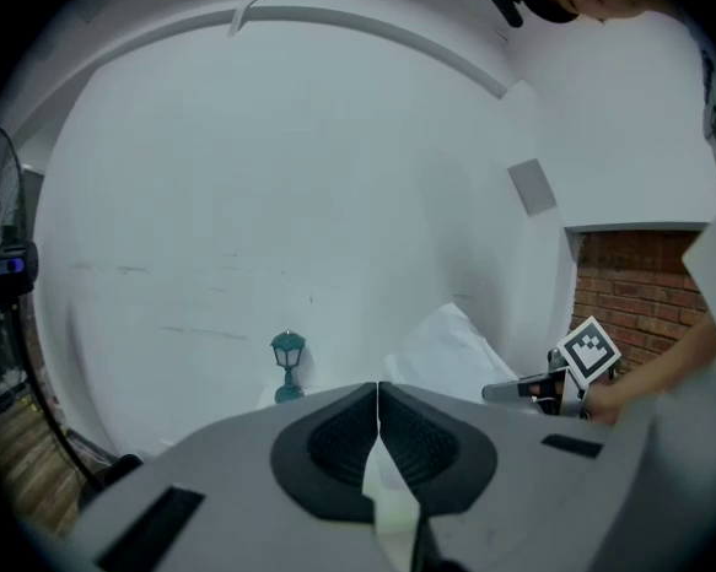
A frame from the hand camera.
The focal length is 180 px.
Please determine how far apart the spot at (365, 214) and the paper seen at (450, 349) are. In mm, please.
387
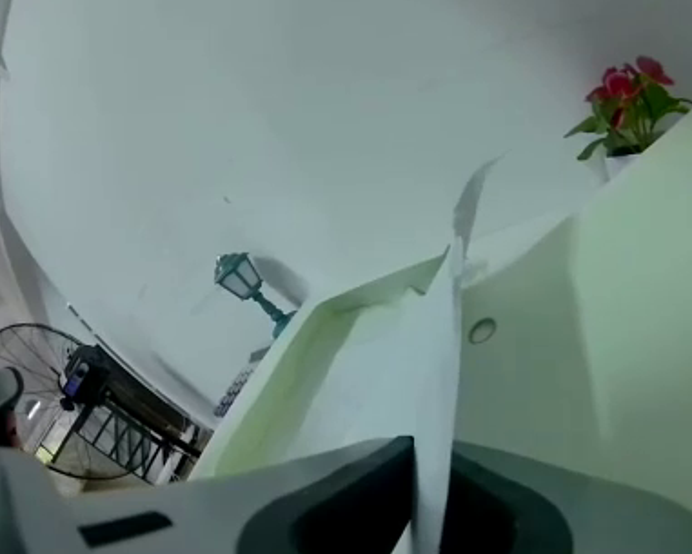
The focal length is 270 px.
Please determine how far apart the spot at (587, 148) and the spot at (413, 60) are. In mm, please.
213
